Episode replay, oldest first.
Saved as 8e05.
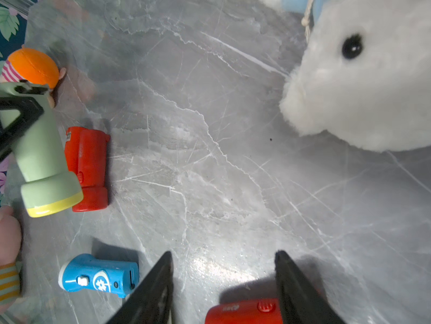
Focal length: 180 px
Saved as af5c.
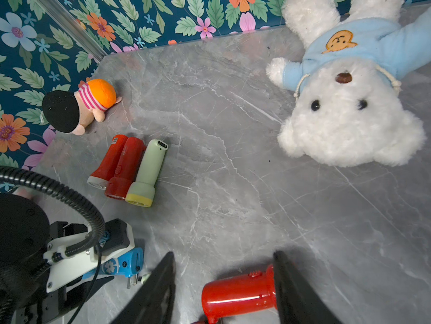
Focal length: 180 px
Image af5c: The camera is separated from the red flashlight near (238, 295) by 21.6 cm.
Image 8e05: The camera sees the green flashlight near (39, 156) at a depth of 18.0 cm.
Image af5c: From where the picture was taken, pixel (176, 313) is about 26.4 cm away.
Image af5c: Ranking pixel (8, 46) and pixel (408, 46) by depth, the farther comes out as pixel (8, 46).
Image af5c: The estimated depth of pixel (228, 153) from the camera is 33.2 cm.
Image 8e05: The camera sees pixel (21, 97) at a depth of 16.8 cm.
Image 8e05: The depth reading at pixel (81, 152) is 29.4 cm.
